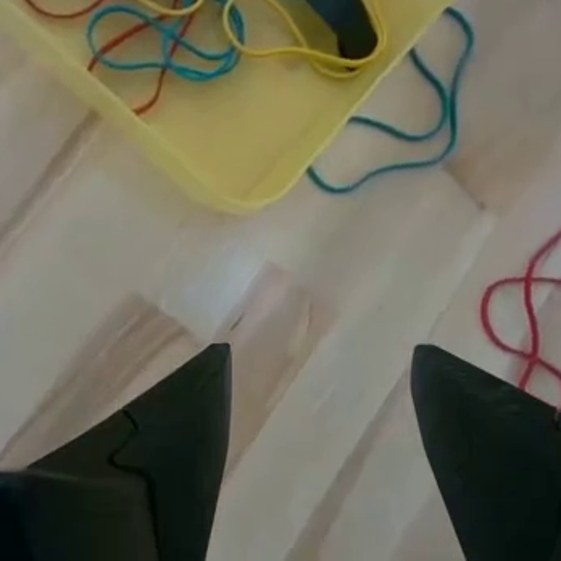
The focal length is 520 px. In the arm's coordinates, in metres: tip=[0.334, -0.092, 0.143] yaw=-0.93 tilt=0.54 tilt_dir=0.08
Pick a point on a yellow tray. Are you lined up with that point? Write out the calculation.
Yellow tray: pixel (234, 132)
Where the gripper would land: (211, 346)
Gap right in the picture ~ 0.009 m
Gap up in the picture ~ 0.098 m
Picture right, in the arm's axes = (cos(yaw), sin(yaw)) = (cos(-0.93), sin(-0.93)) = (0.598, -0.802)
Picture up, in the arm's axes = (-sin(yaw), cos(yaw)) = (0.802, 0.598)
Move = gap right * picture right + gap up * picture up = 0.009 * (0.598, -0.802) + 0.098 * (0.802, 0.598) = (0.084, 0.051) m
New position = tip + move = (0.334, -0.092) + (0.084, 0.051) = (0.418, -0.041) m
Length of the move = sqrt(0.084**2 + 0.051**2) = 0.098 m
Lined up (within 0.02 m)? 0.098 >= 0.02, so no
